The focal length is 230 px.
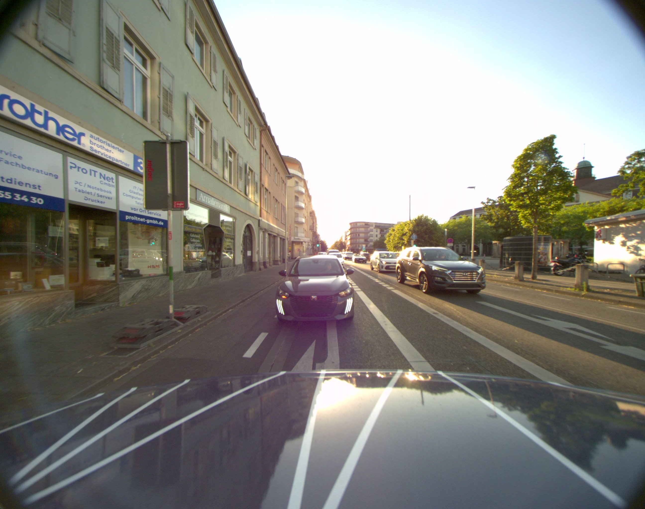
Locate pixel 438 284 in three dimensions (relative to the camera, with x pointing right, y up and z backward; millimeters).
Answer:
(3695, -887, -7305)

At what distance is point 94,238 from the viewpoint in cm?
701

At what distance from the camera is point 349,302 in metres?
4.84

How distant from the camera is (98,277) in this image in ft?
18.7

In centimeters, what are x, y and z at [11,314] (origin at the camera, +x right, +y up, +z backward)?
(-498, -92, -361)

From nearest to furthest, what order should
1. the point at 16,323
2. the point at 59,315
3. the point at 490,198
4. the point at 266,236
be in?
the point at 16,323, the point at 59,315, the point at 266,236, the point at 490,198

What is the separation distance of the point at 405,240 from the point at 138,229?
3636 cm

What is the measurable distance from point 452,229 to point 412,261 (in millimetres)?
79085

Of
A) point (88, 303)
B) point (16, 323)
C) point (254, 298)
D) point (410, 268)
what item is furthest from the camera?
point (410, 268)

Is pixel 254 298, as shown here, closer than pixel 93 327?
No

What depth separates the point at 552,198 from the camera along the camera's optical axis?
36.6 feet

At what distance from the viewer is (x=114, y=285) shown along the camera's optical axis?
5.44 meters

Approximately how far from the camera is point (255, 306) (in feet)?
22.4

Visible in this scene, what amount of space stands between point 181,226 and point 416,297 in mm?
8629

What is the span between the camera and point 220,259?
42.3 ft

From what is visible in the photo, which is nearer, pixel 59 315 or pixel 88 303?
pixel 59 315

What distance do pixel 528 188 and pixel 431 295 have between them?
8595 millimetres

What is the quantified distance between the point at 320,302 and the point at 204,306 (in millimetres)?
3752

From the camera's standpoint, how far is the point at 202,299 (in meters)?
7.23

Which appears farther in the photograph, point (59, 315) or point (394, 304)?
point (394, 304)

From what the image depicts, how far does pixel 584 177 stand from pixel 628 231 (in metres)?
98.5

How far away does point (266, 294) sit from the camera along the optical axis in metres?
8.67

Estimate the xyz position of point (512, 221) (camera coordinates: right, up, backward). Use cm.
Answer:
(1685, 314, -2024)
